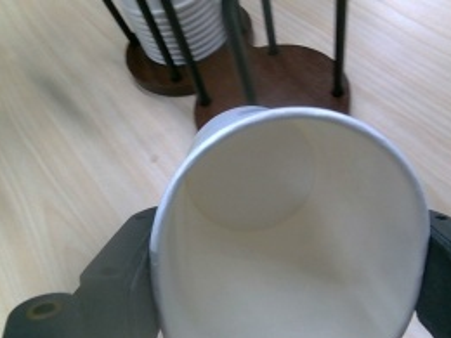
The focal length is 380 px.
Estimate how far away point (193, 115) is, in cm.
27.7
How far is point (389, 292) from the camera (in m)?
0.092
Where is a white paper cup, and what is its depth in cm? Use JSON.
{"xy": [288, 241], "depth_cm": 14.4}
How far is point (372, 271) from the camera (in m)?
0.098
